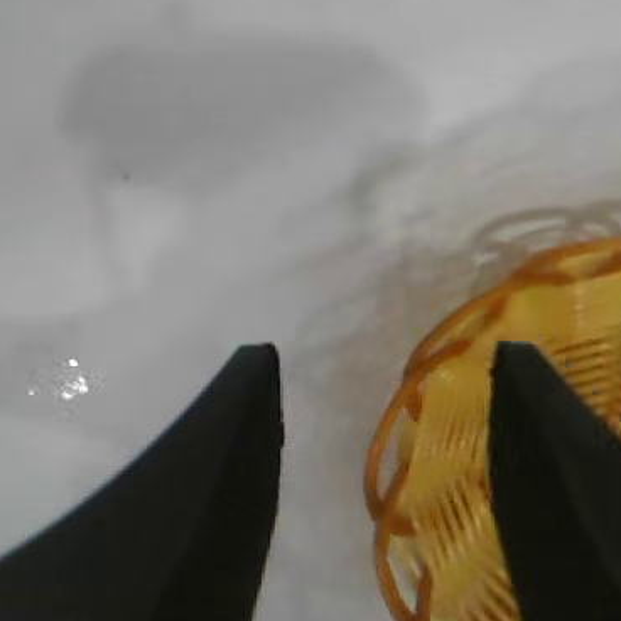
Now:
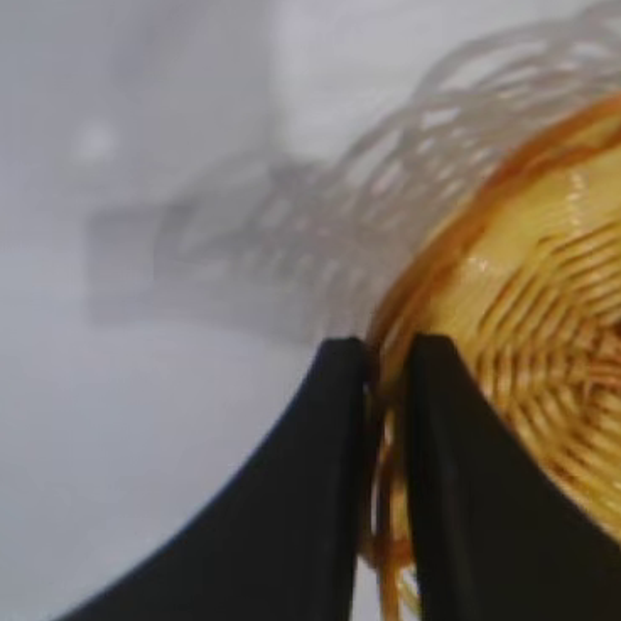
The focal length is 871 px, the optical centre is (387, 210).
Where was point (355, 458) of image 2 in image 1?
on the gripper
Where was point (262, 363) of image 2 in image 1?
hidden
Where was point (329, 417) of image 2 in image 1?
on the gripper
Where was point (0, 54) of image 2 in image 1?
[239, 278]
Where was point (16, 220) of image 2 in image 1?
hidden
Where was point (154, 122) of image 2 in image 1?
[339, 307]
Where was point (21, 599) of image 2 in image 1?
out of view
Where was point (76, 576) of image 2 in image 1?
out of view
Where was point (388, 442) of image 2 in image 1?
on the gripper
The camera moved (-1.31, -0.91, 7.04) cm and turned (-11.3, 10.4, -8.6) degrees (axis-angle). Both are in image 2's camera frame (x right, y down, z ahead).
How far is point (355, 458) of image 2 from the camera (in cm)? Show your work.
In image 1: it moves with the camera, so can't triangulate
Depth ≈ 9.2 cm
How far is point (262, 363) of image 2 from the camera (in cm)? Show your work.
In image 1: hidden, so can't triangulate
Depth ≈ 17.7 cm
